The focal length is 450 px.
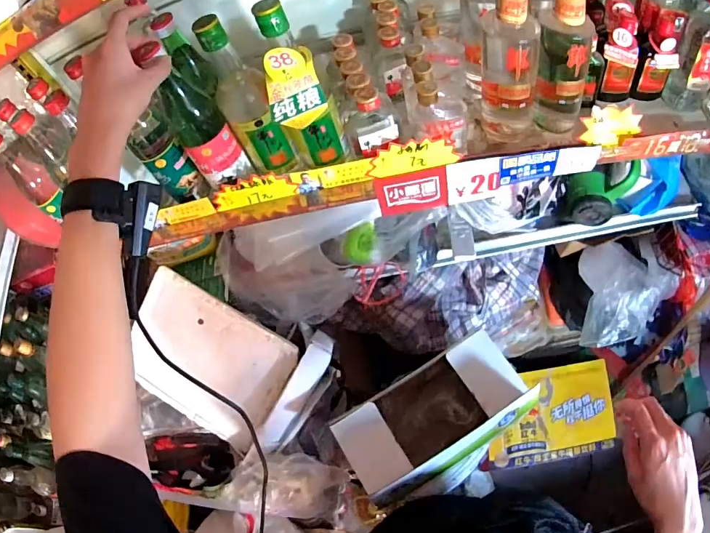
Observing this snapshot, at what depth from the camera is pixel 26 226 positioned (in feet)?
2.471

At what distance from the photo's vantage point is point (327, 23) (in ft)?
2.304

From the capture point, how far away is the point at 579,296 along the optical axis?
3.412 feet

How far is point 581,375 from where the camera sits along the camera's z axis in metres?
1.265

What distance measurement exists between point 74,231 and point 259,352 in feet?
1.678

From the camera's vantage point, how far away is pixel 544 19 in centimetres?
44.0

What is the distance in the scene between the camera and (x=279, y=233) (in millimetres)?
731

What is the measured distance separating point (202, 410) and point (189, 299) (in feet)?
0.744

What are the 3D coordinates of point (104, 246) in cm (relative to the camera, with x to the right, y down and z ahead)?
(-19.7, -1.8, 31.4)

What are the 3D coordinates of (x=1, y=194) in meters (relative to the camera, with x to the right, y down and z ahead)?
(-0.749, -0.170, 0.732)

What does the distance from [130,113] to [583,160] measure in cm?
56.9

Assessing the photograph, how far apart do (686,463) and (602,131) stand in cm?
42.7

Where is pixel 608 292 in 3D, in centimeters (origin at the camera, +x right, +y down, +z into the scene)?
(58.4, 5.1, 90.7)

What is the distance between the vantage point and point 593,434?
3.887ft

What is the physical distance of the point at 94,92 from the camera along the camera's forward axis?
322 mm

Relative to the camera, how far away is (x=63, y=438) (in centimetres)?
26.5
